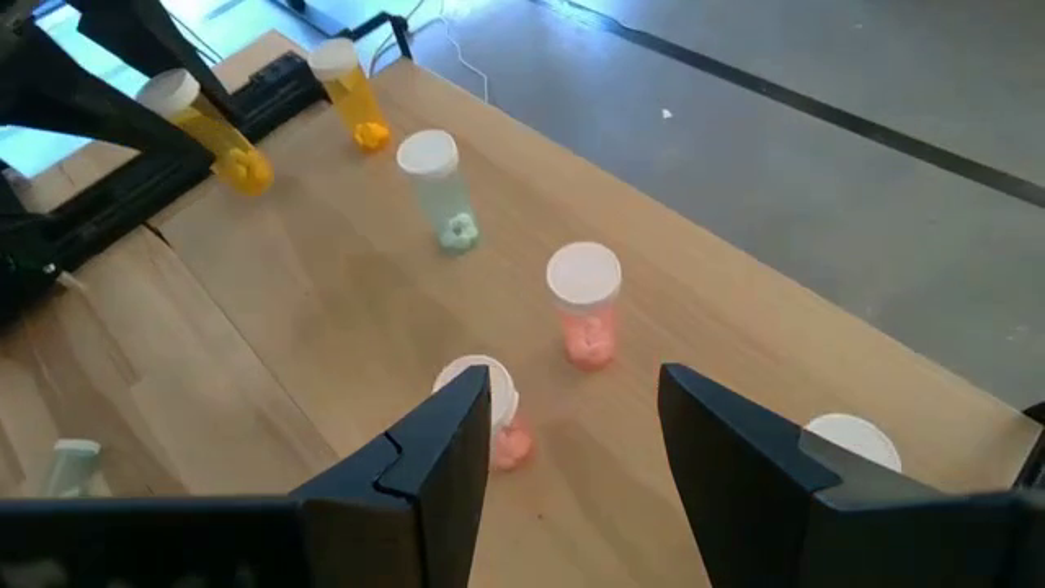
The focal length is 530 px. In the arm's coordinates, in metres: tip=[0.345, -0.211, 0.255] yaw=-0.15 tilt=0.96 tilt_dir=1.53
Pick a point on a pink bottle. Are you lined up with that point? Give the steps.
Pink bottle: at (582, 263)
Where the gripper would land if it went straight down: (607, 509)
Error right in the image ≈ -0.001 m
Error up in the image ≈ 0.069 m
Image right, in the arm's axes = (cos(yaw), sin(yaw)) = (cos(-0.15), sin(-0.15)) = (0.989, -0.149)
Image up, in the arm's axes = (-sin(yaw), cos(yaw)) = (0.149, 0.989)
Move = error right × image right + error up × image up = -0.001 × (0.989, -0.149) + 0.069 × (0.149, 0.989) = (0.009, 0.068) m
Target = tip + move = (0.345, -0.211) + (0.009, 0.068) = (0.354, -0.143) m
Distance to move = √(0.009² + 0.068²) = 0.069 m
Lined up (within 0.02 m)? 0.069 ≥ 0.02, so no
